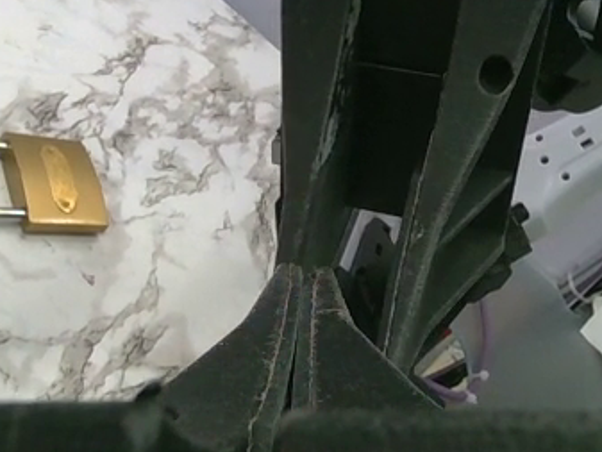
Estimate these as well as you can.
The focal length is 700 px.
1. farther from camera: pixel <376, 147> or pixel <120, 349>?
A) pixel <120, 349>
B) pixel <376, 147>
A) pixel <120, 349>
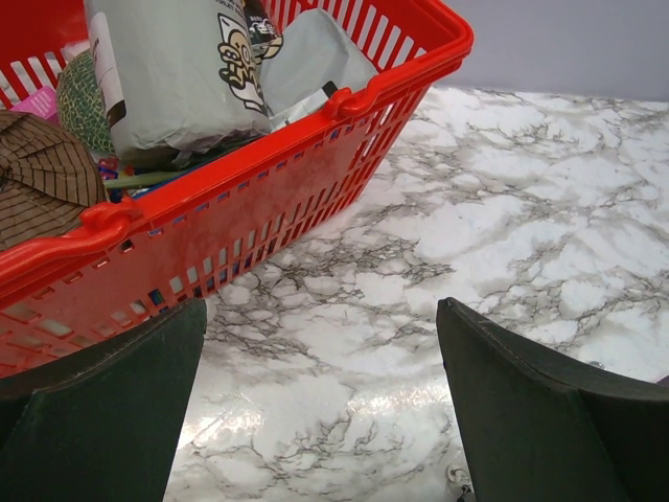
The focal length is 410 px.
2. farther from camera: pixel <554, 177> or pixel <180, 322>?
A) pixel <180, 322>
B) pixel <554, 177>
B) pixel <554, 177>
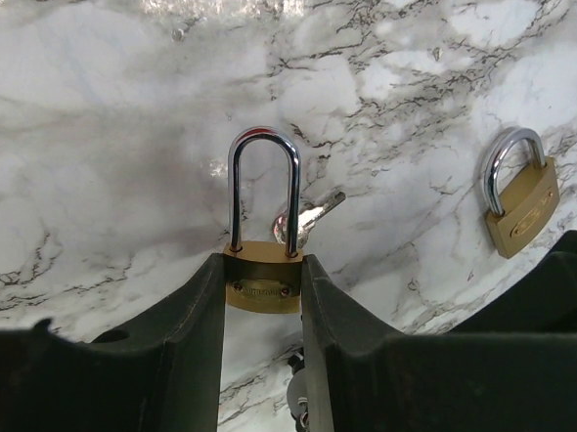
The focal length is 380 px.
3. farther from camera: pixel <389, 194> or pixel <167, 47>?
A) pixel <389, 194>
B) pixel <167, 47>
A) pixel <389, 194>
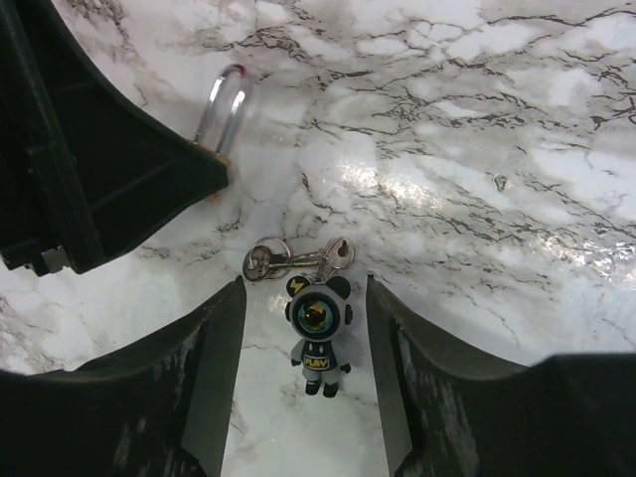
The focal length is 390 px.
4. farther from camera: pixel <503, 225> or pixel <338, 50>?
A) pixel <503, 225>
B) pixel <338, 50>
B) pixel <338, 50>
